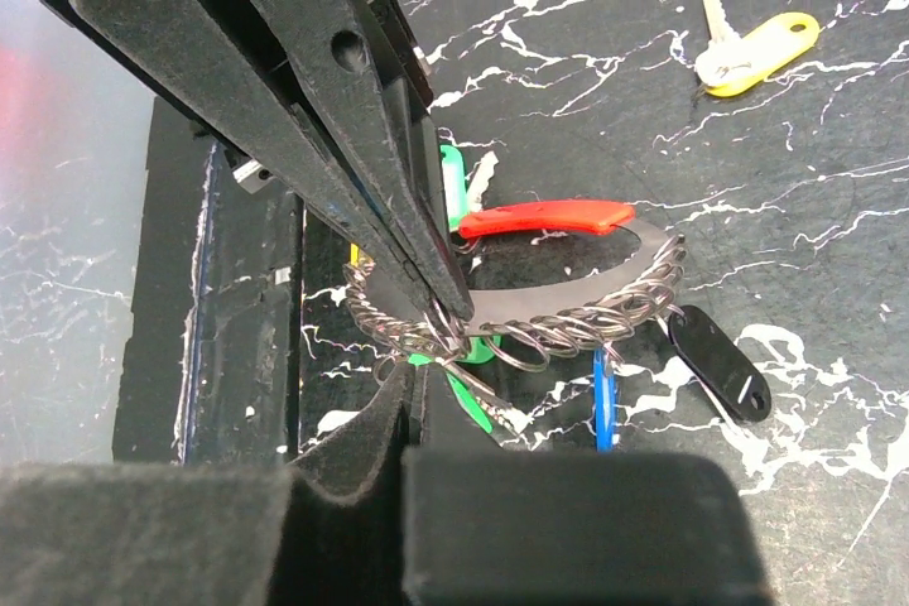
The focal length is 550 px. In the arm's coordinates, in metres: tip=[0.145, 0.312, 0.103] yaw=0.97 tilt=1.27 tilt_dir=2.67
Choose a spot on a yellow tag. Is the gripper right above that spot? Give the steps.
Yellow tag: at (784, 37)
Going straight down, the gripper lands at: (507, 423)
Error right in the picture ≈ 0.130 m
Error up in the picture ≈ 0.148 m
Picture right, in the arm's axes = (cos(yaw), sin(yaw)) = (cos(0.97), sin(0.97)) = (0.565, 0.825)
Picture up, in the arm's axes = (-sin(yaw), cos(yaw)) = (-0.825, 0.565)
Move = error right · picture right + error up · picture up = 0.130 · (0.565, 0.825) + 0.148 · (-0.825, 0.565) = (-0.049, 0.191) m
New position = tip + move = (0.145, 0.312) + (-0.049, 0.191) = (0.096, 0.503) m
Length of the move = √((-0.049)² + 0.191²) = 0.197 m
Lined up (within 0.02 m)? 0.197 ≥ 0.02, so no
